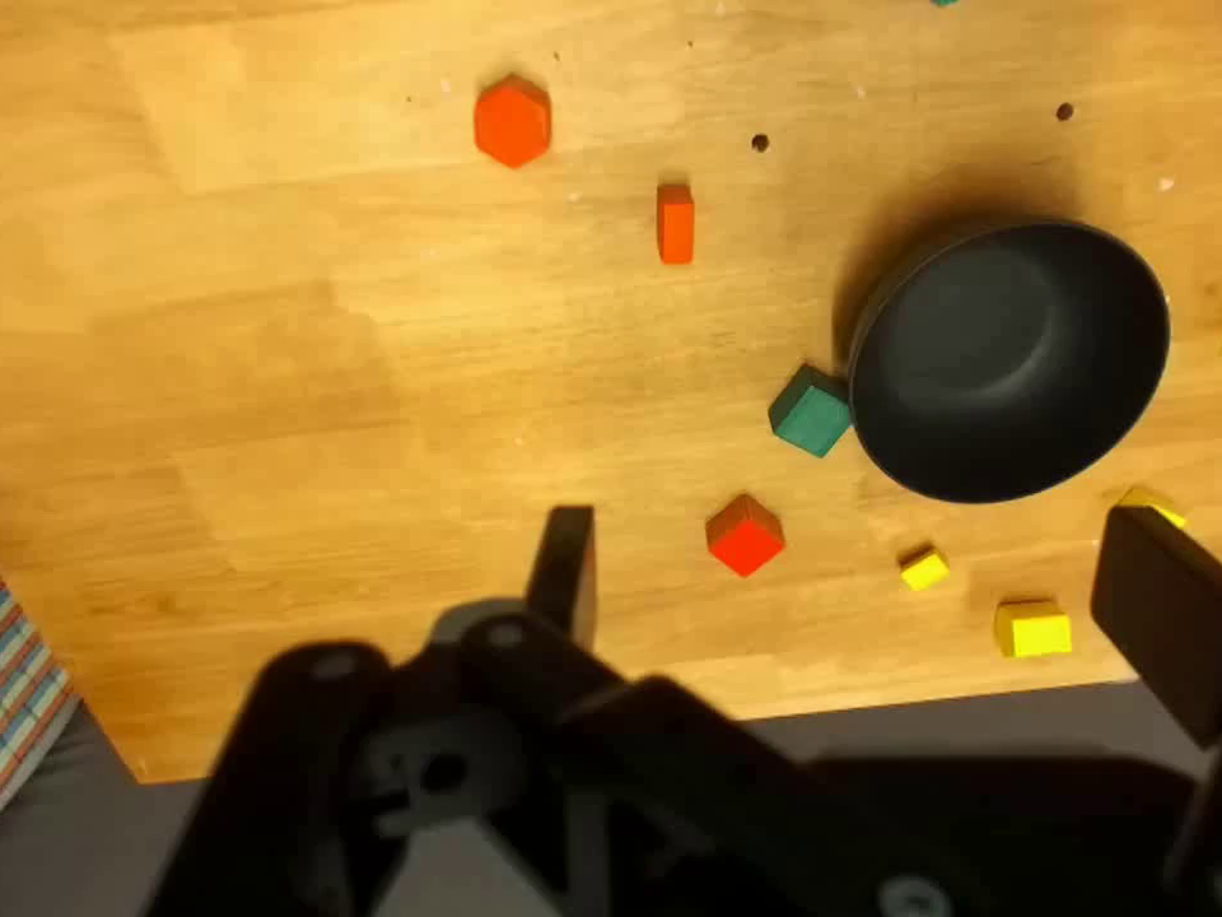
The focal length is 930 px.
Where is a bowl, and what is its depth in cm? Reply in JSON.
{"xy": [1003, 363], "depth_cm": 56.3}
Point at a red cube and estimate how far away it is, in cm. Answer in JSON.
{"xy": [747, 538], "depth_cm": 59.9}
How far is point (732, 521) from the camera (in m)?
0.602
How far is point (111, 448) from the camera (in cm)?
57.2
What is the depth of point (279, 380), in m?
0.551
